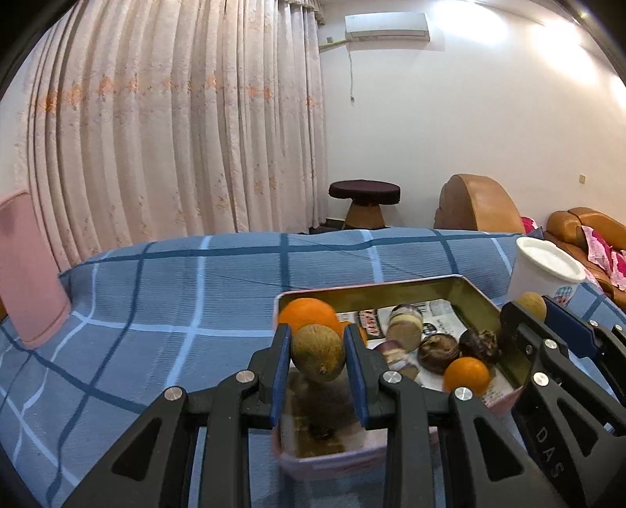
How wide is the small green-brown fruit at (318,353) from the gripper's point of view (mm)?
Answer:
27mm.
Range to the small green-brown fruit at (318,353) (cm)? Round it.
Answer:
10cm.
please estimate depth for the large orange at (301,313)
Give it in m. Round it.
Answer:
0.16m.
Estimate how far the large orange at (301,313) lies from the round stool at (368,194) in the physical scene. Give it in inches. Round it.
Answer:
72in.
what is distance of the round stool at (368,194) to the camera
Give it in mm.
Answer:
1820mm.
